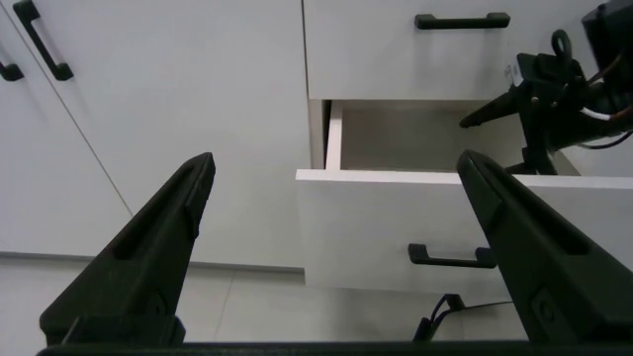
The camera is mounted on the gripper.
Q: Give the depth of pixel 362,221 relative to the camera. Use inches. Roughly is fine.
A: 15
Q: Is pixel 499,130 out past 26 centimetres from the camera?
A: yes
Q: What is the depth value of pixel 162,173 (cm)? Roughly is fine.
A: 59
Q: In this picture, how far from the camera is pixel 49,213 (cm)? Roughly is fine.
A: 70
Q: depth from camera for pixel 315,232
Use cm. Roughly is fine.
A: 41
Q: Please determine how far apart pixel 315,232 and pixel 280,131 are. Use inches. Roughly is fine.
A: 7
